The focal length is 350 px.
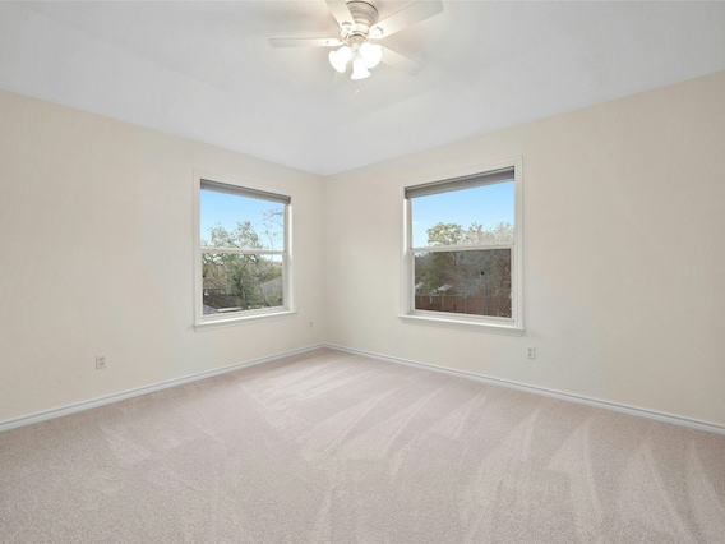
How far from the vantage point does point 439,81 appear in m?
2.98

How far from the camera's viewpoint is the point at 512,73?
9.29 feet

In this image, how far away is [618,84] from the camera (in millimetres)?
2768

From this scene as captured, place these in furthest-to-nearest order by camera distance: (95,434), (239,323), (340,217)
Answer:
(340,217)
(239,323)
(95,434)

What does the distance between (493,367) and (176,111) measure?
3858 millimetres

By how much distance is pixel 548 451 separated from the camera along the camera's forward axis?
90.2 inches

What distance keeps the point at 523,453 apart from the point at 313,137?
3603 mm

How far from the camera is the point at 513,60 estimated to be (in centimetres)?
273

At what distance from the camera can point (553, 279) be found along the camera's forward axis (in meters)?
3.21

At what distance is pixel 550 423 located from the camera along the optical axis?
2.69m

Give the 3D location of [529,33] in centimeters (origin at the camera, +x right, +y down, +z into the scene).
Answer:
(113, -162, 244)

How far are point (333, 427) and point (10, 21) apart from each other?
339cm

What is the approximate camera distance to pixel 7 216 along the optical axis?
7.89ft

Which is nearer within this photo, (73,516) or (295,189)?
(73,516)

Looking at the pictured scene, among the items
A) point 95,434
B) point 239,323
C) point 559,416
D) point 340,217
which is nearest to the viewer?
point 95,434

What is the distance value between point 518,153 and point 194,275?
3415mm

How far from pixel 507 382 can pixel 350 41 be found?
125 inches

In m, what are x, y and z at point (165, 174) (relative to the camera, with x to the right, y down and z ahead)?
(-1.91, -0.94, 3.29)

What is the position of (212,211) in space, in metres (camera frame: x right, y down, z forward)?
(-1.66, -0.67, 3.78)

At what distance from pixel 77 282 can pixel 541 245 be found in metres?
4.02

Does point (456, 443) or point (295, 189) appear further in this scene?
point (295, 189)

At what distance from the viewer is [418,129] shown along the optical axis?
12.1ft

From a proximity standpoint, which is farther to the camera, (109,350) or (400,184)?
(400,184)
